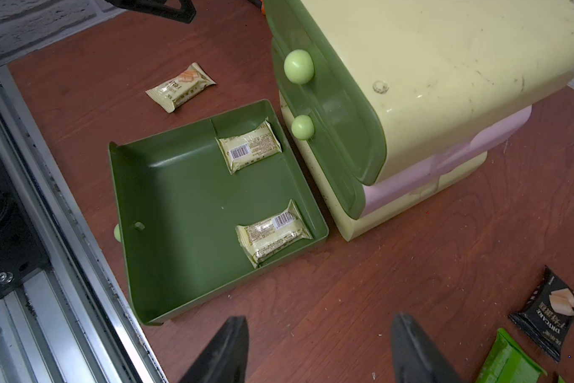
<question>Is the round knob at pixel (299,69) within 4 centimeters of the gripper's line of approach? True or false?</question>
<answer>False</answer>
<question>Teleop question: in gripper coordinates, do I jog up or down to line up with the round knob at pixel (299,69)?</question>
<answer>up</answer>
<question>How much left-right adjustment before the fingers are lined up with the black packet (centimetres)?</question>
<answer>right 24.4</answer>
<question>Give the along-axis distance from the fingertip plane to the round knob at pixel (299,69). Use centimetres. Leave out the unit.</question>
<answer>15.7</answer>
